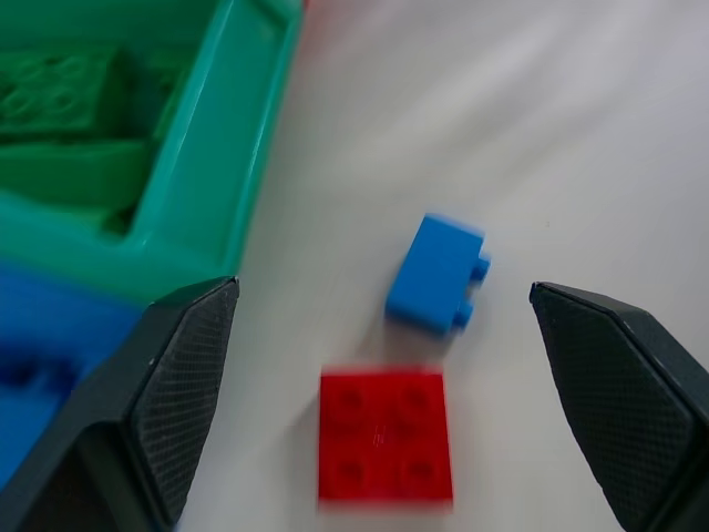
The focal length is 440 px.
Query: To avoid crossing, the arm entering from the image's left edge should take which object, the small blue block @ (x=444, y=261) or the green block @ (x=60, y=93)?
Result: the green block
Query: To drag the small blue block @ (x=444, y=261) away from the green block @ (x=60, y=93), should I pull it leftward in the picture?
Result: no
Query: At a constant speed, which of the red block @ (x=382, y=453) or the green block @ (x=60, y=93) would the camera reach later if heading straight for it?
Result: the green block
